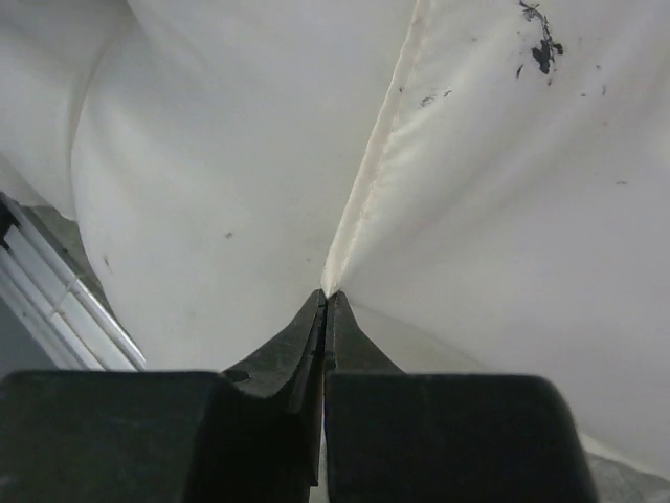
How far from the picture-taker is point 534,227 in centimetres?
17.5

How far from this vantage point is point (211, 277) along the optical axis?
18.5 cm

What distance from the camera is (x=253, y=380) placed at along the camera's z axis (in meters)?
0.071

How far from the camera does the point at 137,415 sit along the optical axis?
0.032m

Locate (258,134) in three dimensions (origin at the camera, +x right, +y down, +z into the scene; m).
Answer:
(-0.037, -0.049, 0.176)

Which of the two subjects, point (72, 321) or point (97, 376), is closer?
point (97, 376)

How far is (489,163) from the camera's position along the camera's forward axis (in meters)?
0.160

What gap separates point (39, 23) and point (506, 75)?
0.717 ft

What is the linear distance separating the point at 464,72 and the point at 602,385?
15.4 centimetres

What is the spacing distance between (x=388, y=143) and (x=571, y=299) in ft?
0.346

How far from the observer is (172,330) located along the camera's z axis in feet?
0.638

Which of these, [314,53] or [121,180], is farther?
[121,180]

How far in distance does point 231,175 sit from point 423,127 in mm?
84

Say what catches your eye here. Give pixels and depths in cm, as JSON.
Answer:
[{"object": "pillowcase", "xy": [503, 189], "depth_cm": 16.7}]

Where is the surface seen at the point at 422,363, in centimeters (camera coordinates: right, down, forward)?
(3.7, 5.4, 19.5)

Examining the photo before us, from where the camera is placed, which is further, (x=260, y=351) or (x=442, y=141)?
(x=442, y=141)

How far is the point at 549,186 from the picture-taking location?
0.559ft

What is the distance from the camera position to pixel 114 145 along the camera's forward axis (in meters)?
0.201
